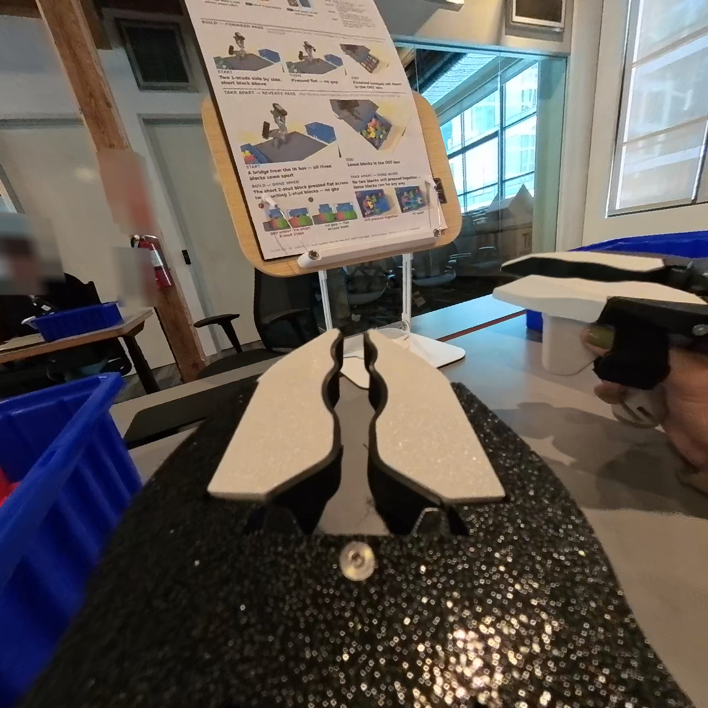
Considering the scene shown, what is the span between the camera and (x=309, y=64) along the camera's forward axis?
0.394 meters

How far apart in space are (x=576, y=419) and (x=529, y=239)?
14.553 feet

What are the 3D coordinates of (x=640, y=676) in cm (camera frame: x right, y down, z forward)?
(4.0, 4.5, 4.1)

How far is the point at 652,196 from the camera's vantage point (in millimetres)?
3063

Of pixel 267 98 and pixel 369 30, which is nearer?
pixel 267 98

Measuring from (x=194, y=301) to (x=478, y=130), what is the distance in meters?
4.625

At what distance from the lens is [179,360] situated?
224.7 cm

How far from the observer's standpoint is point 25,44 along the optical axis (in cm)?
242.2

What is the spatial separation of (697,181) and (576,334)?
14.166 ft

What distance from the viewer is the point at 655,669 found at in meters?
0.042

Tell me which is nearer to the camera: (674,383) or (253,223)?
(674,383)

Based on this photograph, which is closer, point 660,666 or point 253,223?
point 660,666

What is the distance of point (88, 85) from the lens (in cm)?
171.2

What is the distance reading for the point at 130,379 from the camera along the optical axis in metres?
3.213

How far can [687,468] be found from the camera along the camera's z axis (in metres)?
0.191

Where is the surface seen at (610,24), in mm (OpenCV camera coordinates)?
(2543, -3268, 2950)

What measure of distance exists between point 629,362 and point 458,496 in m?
0.164
